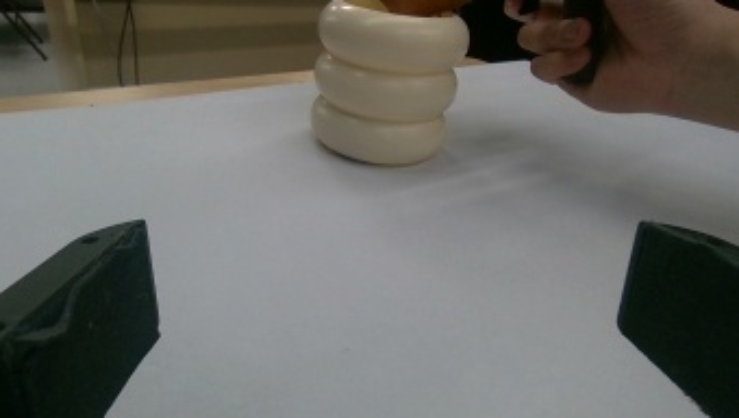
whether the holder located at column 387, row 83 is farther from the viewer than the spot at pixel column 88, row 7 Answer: no
